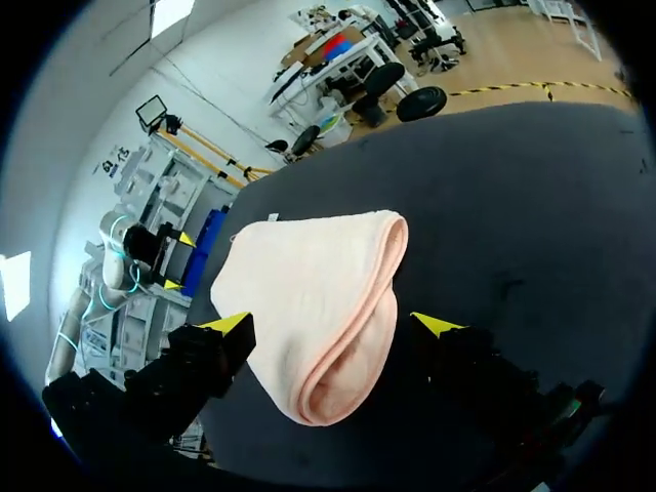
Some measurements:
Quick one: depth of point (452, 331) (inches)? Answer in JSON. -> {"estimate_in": 2.7}
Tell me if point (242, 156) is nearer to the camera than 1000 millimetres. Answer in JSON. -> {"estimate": false}
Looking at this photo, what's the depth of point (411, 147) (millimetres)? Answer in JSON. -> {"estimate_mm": 223}
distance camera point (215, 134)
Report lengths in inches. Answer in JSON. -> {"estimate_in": 71.2}
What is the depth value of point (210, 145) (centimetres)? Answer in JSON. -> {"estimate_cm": 170.5}
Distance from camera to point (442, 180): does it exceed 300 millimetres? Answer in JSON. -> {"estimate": false}
